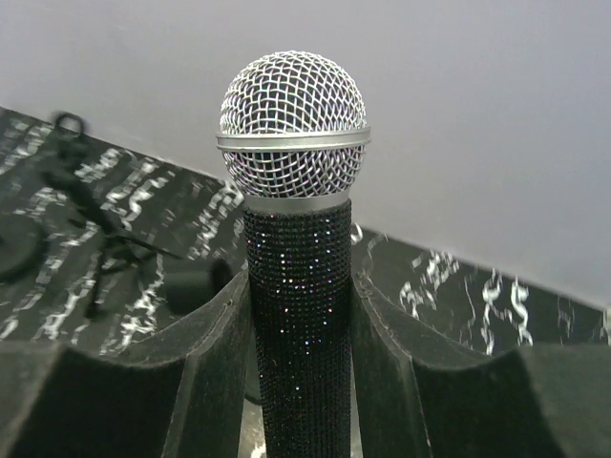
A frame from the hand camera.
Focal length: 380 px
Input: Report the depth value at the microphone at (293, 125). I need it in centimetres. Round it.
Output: 11 cm
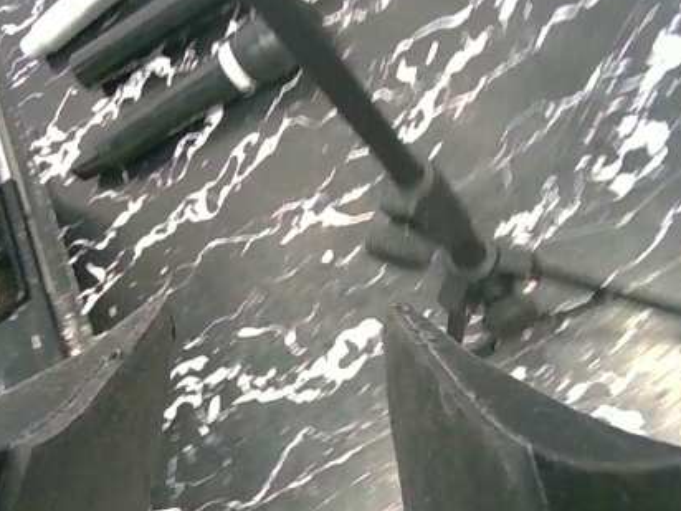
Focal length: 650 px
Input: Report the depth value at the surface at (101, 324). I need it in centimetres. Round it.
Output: 49 cm
